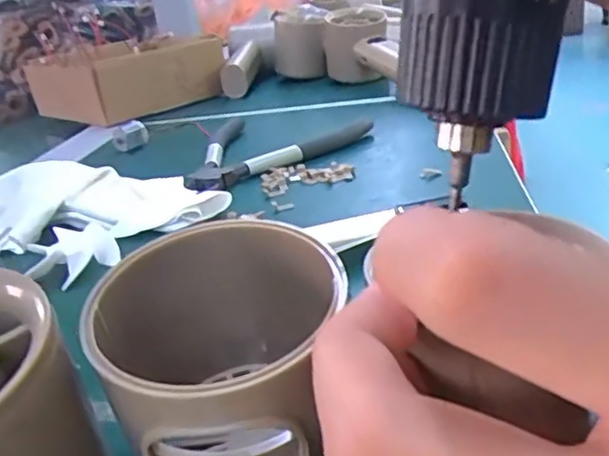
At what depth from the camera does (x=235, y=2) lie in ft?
3.670

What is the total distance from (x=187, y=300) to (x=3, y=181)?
0.225m

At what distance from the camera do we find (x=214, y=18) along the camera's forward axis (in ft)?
3.645

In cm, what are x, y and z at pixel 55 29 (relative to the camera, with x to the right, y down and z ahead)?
(-28.8, -22.9, 73.5)

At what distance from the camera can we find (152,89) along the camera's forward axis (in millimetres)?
585

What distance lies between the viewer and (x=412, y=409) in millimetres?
92

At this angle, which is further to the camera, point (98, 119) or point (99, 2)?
point (99, 2)

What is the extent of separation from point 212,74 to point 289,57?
0.279ft

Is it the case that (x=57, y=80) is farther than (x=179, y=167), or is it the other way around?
(x=57, y=80)

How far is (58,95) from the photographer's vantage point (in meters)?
0.601

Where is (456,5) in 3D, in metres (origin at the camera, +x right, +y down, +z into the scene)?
(0.030, -0.044, 0.126)

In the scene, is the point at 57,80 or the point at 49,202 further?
the point at 57,80

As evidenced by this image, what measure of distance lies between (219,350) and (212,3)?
98.9 cm

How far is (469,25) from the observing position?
126 mm

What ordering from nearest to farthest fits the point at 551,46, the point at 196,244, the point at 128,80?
the point at 551,46 < the point at 196,244 < the point at 128,80

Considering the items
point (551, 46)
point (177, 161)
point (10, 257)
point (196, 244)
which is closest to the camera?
point (551, 46)

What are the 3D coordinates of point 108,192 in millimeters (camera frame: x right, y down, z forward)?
(-107, -19, 347)

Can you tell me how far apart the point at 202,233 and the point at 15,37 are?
2.318 feet

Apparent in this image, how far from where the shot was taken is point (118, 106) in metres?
0.561

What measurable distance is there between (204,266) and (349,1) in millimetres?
811

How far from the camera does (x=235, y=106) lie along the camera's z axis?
22.18 inches

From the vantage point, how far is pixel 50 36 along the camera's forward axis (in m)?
0.741

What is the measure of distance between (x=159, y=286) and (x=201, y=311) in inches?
0.58
